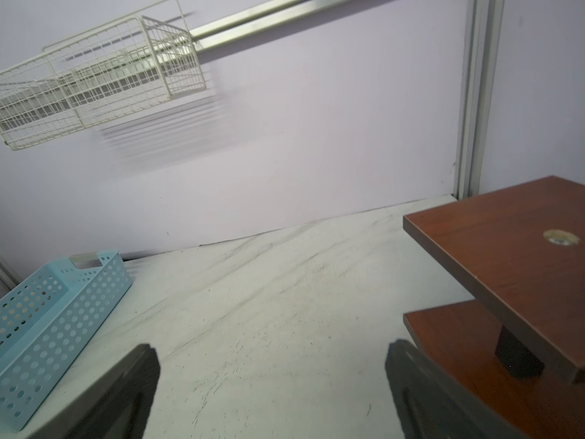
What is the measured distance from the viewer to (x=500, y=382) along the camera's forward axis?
0.27 metres

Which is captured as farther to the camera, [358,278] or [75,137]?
[75,137]

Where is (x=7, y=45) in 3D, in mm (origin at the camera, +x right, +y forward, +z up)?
(-501, 377, 283)

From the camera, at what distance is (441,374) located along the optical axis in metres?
0.08

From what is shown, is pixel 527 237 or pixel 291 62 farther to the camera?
pixel 291 62

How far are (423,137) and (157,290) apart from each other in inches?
23.96

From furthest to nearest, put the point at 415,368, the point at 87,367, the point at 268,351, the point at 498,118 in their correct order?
the point at 498,118 → the point at 87,367 → the point at 268,351 → the point at 415,368

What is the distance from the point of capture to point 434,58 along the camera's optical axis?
0.43m

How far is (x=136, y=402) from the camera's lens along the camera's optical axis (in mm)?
80

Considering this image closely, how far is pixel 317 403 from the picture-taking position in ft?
0.94

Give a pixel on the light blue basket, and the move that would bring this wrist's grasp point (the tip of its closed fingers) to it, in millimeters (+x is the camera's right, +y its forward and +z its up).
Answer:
[18, 322], offset (-561, 366, -152)

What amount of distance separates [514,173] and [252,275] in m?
0.49

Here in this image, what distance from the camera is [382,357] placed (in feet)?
1.04

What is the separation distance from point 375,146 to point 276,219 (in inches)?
9.91

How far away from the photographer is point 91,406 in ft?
0.20

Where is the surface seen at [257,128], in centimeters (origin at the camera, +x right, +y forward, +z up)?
(-7.1, 47.1, 16.6)

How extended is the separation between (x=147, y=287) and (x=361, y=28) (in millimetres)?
614

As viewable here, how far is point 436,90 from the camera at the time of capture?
456 mm
